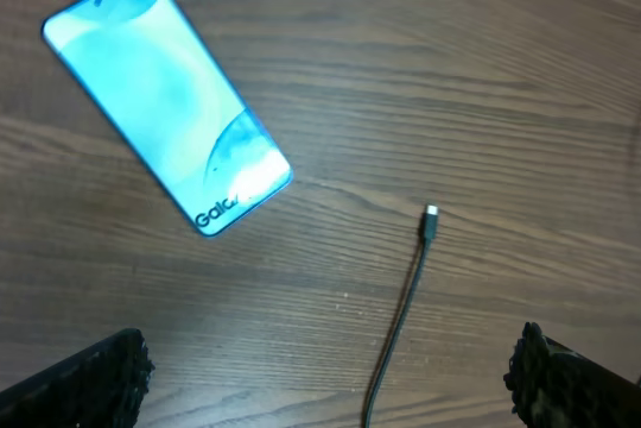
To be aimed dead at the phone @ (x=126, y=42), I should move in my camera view up.
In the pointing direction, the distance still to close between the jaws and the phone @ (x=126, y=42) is 18 centimeters.
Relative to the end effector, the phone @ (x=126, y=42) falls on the left.
